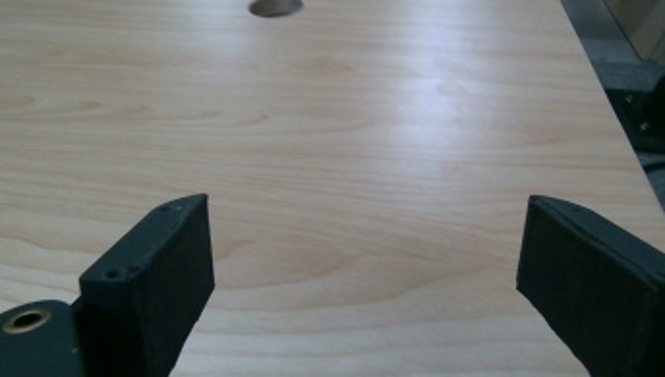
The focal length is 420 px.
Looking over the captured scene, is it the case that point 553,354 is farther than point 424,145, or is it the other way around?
point 424,145

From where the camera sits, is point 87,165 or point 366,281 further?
point 87,165

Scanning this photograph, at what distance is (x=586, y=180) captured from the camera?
0.222 m

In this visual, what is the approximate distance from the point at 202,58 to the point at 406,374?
0.267 metres

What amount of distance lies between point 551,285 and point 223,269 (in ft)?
0.471

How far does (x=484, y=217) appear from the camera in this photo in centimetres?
20.7

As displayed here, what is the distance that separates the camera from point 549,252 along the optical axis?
82 mm

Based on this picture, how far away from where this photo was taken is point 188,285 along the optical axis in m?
0.079

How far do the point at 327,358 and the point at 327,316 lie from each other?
0.058 feet

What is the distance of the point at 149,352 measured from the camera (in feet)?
0.212

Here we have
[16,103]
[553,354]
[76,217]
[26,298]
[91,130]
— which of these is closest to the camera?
[553,354]

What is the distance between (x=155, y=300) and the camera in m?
0.067

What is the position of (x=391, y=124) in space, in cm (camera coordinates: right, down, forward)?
(3.6, -3.9, 25.9)

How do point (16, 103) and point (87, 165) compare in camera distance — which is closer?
point (87, 165)

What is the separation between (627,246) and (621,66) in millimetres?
1839

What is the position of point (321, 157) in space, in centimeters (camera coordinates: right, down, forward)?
(-0.6, -1.8, 23.9)

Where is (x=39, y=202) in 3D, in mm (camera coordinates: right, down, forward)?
(-156, 7, 222)

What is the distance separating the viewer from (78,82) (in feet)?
0.992

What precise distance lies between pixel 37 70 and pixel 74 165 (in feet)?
0.422

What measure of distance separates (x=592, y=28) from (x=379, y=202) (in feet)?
6.462

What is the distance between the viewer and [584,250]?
0.073 m

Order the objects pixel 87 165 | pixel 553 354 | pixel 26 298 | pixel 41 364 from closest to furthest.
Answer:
pixel 41 364 → pixel 553 354 → pixel 26 298 → pixel 87 165

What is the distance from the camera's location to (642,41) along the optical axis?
159.2cm
